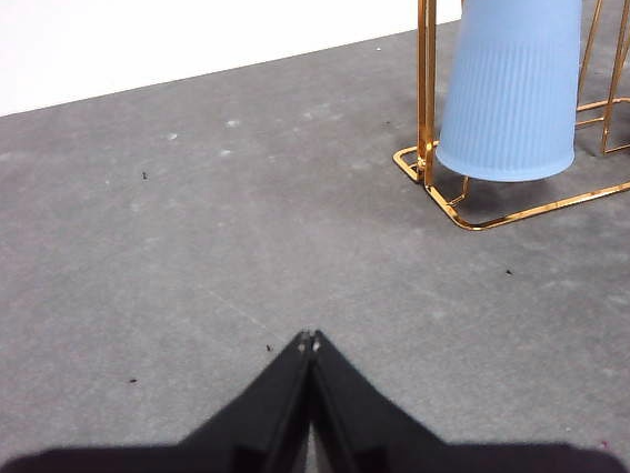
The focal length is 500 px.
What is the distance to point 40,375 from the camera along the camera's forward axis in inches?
10.87

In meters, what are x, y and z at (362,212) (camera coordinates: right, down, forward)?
(0.035, -0.017, 0.369)

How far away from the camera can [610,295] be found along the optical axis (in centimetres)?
27.2

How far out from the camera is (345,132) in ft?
1.594

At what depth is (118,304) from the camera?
0.317m

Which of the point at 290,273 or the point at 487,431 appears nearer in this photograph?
the point at 487,431

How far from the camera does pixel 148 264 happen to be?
13.69 inches

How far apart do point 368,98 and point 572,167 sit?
0.235 meters

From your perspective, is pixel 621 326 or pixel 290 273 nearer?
pixel 621 326

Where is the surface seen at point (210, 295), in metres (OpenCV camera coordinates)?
(-0.065, 0.037, 0.313)

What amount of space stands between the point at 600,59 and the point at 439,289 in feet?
1.341

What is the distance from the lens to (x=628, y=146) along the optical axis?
395 mm

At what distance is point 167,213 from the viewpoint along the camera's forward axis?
40.1cm

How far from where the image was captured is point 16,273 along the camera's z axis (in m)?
0.357

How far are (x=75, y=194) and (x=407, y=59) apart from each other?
1.370 feet

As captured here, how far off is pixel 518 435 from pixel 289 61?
585 mm

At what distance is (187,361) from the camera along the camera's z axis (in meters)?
0.271

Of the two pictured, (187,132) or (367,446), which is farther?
(187,132)

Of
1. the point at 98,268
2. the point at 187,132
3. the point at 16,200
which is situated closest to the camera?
the point at 98,268

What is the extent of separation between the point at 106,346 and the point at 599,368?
0.844ft

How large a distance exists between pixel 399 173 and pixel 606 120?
156 millimetres

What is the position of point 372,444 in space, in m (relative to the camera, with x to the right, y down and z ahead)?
(0.009, 0.031, 0.076)

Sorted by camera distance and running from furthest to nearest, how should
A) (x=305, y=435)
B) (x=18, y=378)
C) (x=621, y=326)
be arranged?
1. (x=18, y=378)
2. (x=621, y=326)
3. (x=305, y=435)
